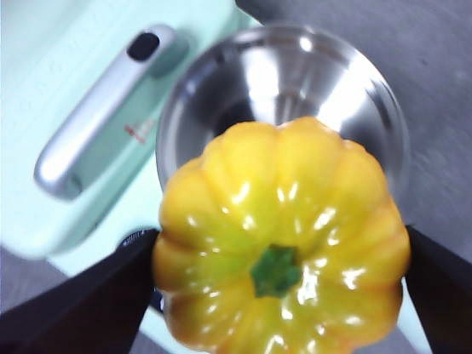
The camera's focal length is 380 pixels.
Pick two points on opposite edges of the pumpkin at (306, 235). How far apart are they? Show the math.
True size ≈ 6.6 cm
Edge pixels: (158, 235), (407, 235)
Apparent size = 407 - 158 = 249 px
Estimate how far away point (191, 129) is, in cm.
25.6
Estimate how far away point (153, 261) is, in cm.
10.2
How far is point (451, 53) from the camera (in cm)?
40.6
